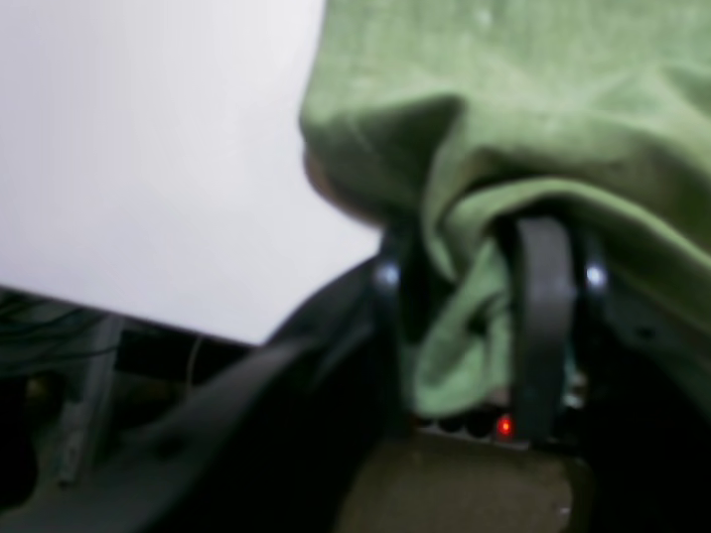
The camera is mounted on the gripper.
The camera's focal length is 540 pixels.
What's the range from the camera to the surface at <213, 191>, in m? Approx. 0.125 m
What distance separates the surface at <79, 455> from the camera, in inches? Approx. 41.1 in
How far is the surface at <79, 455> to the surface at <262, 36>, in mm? Approx. 1088 mm
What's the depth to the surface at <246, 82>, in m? Approx. 0.126 m
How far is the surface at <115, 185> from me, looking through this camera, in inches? Approx. 5.1 in
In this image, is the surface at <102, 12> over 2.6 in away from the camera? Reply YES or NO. YES
